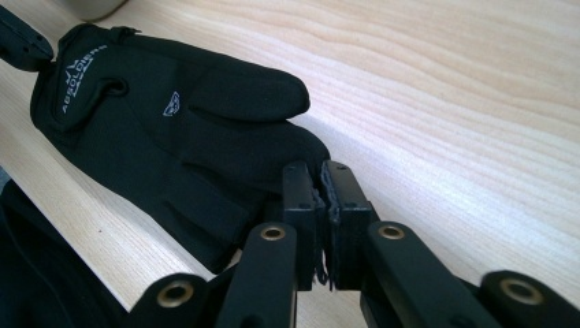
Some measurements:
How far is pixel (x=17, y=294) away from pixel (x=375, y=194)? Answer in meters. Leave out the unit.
0.25

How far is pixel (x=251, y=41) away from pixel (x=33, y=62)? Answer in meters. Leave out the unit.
0.15

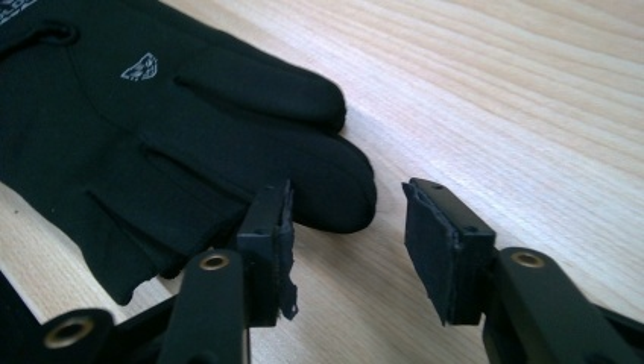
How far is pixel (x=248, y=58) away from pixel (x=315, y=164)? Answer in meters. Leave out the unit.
0.07

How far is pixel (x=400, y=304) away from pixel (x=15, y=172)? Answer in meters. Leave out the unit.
0.16

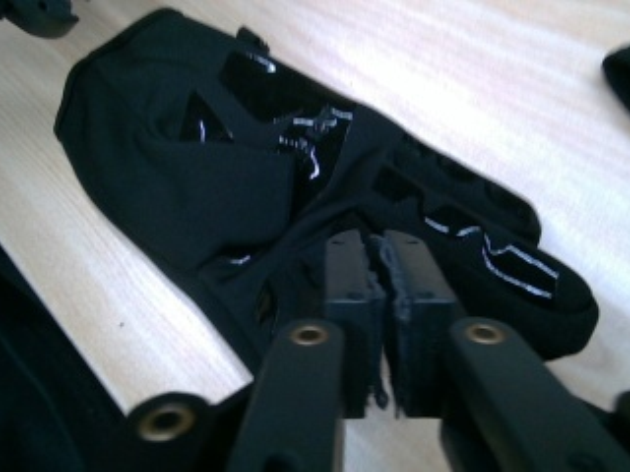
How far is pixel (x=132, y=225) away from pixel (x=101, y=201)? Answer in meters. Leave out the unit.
0.02

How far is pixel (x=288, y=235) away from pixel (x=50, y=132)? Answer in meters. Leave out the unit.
0.15

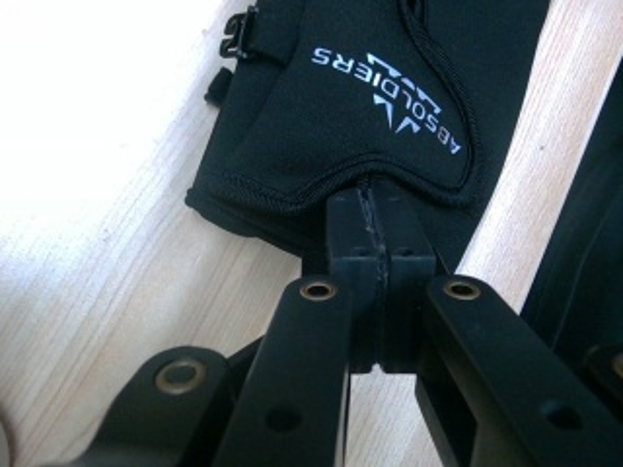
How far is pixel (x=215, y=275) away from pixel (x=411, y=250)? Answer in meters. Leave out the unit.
0.09

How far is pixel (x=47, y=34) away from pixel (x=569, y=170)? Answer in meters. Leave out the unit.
0.21

